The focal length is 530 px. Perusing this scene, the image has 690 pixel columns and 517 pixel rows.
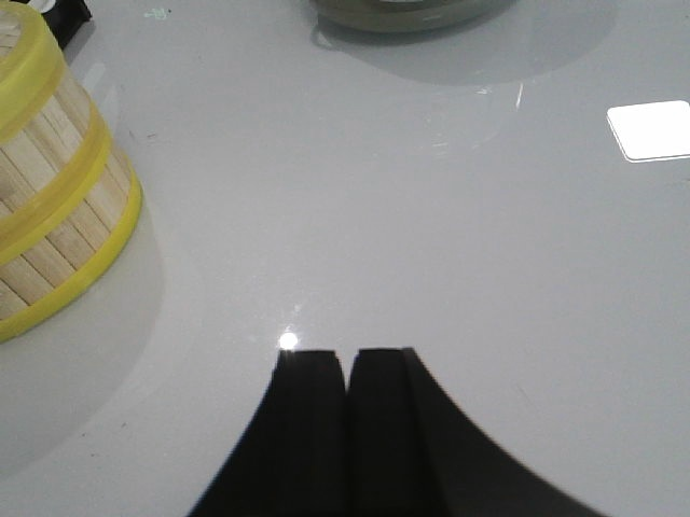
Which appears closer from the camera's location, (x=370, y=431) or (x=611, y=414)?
(x=370, y=431)

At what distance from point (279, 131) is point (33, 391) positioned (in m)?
0.27

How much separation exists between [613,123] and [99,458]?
1.329ft

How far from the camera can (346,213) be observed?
0.38 m

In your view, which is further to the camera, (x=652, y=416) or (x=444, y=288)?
(x=444, y=288)

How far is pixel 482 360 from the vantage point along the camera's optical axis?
291 mm

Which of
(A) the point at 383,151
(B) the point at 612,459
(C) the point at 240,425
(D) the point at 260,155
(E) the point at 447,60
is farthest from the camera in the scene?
(E) the point at 447,60

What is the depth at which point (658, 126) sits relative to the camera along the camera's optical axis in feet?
1.27

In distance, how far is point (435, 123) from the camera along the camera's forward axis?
16.97 inches

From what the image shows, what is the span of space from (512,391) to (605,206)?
0.473 ft

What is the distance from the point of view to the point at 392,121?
17.47 inches

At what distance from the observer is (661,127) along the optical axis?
0.39 metres

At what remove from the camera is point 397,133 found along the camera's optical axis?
0.43m

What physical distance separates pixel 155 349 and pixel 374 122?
25.0cm

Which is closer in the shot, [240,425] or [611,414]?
[611,414]

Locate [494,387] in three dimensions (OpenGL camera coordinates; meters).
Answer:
(0.080, -0.074, -0.281)

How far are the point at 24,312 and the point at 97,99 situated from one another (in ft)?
0.94

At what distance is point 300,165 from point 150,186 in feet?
0.42

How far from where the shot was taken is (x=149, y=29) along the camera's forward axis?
64.6 centimetres

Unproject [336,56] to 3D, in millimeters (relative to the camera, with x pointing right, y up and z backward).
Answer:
(-5, 190, -534)

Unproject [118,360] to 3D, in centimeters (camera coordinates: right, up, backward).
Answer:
(-13.9, -7.1, -33.2)

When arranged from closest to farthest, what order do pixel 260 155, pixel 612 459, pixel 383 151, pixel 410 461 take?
pixel 410 461
pixel 612 459
pixel 383 151
pixel 260 155

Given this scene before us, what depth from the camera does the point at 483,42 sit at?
0.51 metres
